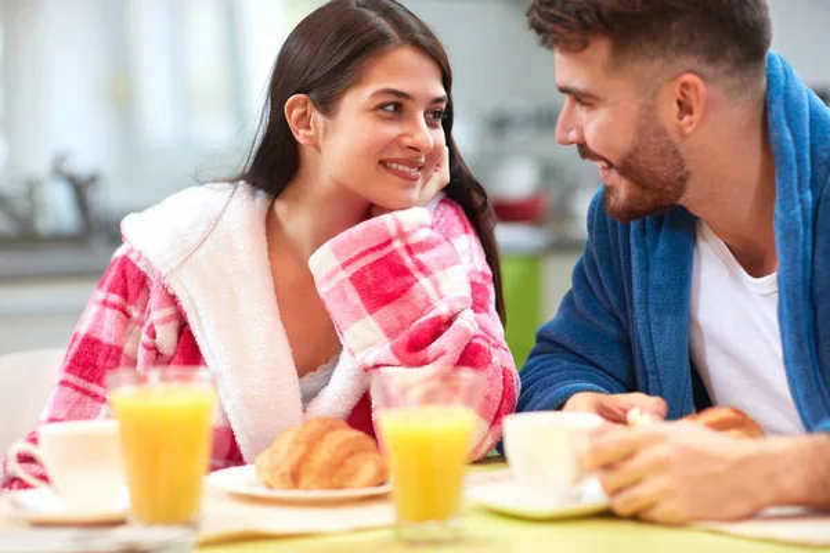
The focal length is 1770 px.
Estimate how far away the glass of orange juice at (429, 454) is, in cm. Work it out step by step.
Opposite edges: (426, 367), (426, 543)
Real size ≈ 13.2 cm
Apparent size = 543 − 367 = 176 px
Distance = focal length × real size / apparent size = 1770 × 13.2 / 176 = 132.8 cm
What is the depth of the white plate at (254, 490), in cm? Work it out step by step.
Opposite edges: (210, 473), (385, 494)
Real size ≈ 14.7 cm
Apparent size = √((385 − 210)² + (494 − 473)²) = 176 px
Distance = focal length × real size / apparent size = 1770 × 14.7 / 176 = 147.8 cm
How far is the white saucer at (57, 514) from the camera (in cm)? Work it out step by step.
Opposite edges: (9, 507), (128, 507)
Real size ≈ 9.5 cm
Apparent size = 128 − 9 = 119 px
Distance = focal length × real size / apparent size = 1770 × 9.5 / 119 = 141.3 cm
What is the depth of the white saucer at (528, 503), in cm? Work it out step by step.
Opposite edges: (467, 489), (592, 515)
Real size ≈ 10.3 cm
Apparent size = √((592 − 467)² + (515 − 489)²) = 128 px
Distance = focal length × real size / apparent size = 1770 × 10.3 / 128 = 142.4 cm
